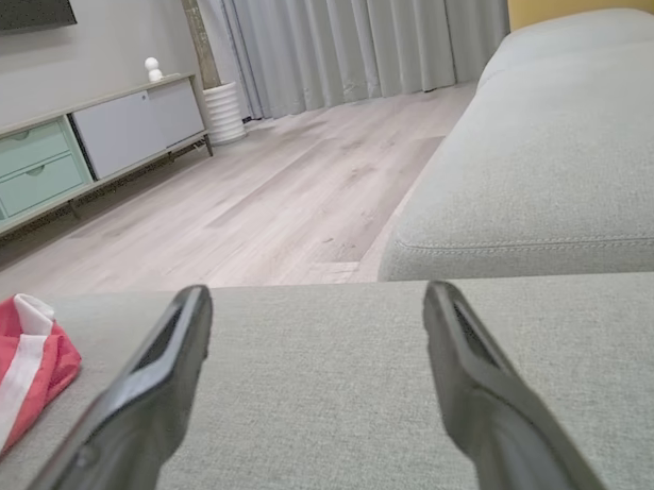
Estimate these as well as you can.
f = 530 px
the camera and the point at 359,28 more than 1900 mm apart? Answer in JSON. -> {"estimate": true}
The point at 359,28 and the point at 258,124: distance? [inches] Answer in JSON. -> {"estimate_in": 38.2}
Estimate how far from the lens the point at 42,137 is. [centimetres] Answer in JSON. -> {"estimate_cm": 213.3}
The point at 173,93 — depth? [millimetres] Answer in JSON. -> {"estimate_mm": 2845}
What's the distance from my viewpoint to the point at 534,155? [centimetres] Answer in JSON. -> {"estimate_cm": 64.8}
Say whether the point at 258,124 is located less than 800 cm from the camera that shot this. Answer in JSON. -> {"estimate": true}
